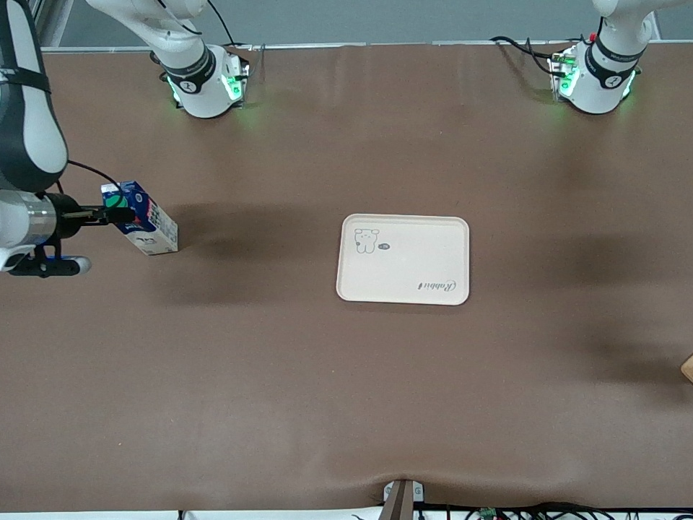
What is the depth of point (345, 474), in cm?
96.0
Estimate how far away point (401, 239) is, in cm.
114.6
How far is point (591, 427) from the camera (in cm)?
99.1
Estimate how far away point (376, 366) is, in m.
1.046
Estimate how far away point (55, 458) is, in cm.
99.2
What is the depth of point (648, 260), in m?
1.123
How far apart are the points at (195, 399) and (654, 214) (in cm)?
115.0
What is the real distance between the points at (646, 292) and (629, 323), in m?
0.087
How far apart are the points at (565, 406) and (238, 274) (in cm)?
79.2
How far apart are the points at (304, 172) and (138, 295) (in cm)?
49.1
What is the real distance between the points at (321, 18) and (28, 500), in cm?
230.6
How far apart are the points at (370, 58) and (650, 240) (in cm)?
88.0
